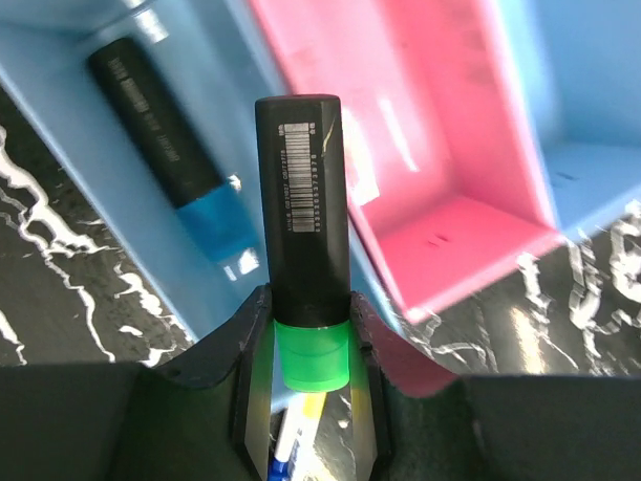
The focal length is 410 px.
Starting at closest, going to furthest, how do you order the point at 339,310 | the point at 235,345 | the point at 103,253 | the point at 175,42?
the point at 235,345, the point at 339,310, the point at 175,42, the point at 103,253

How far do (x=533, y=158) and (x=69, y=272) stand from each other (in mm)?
223

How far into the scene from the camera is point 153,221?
170 mm

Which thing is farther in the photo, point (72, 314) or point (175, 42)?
point (72, 314)

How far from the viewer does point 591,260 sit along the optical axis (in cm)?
27.8

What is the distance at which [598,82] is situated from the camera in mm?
207

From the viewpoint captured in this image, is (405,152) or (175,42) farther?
(405,152)

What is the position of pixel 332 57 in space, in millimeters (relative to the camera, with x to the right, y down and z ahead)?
(6, -89, 199)

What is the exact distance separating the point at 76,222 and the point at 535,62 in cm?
25.4

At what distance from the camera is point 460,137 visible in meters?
0.205

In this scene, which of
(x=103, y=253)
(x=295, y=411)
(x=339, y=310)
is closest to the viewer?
(x=339, y=310)

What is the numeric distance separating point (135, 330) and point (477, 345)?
218mm

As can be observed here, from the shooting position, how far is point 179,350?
232mm

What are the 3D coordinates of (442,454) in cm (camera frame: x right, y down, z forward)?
(1.3, 2.4, 4.5)

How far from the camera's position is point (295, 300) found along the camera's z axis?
130 millimetres

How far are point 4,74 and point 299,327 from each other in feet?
0.387

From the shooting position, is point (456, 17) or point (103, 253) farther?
point (103, 253)

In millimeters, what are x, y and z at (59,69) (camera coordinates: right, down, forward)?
(-98, -64, 152)

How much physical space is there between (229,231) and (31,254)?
10.0 cm

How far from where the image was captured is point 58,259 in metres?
0.204

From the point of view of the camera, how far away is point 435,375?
0.243 ft

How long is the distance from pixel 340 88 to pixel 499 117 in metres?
0.079

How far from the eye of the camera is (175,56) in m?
0.185
